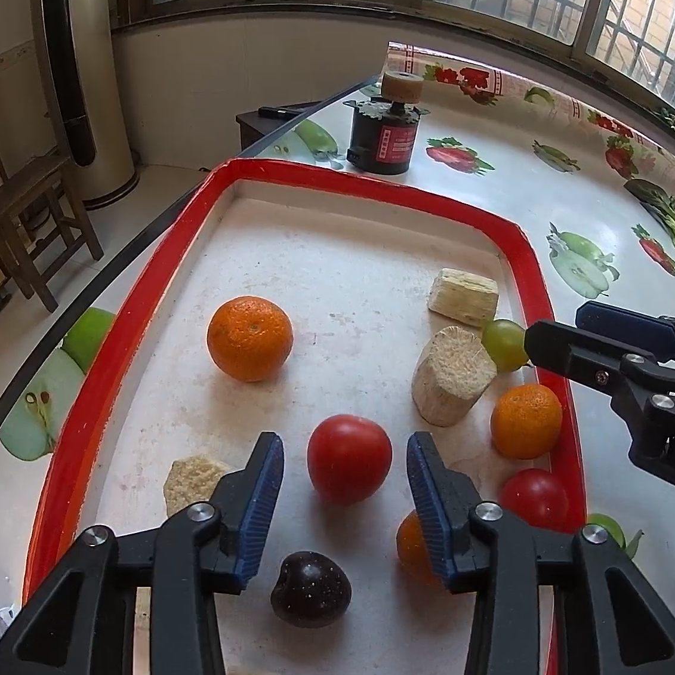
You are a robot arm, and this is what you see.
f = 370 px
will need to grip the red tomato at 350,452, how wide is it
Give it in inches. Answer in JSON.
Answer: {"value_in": 1.1}
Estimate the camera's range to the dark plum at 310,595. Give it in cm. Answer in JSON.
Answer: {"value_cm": 9.6}
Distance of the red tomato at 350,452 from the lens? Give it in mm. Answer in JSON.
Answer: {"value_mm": 118}
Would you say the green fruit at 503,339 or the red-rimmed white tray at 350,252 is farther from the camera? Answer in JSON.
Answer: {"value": "red-rimmed white tray"}
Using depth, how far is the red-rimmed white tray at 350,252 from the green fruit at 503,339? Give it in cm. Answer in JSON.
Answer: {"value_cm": 10.2}
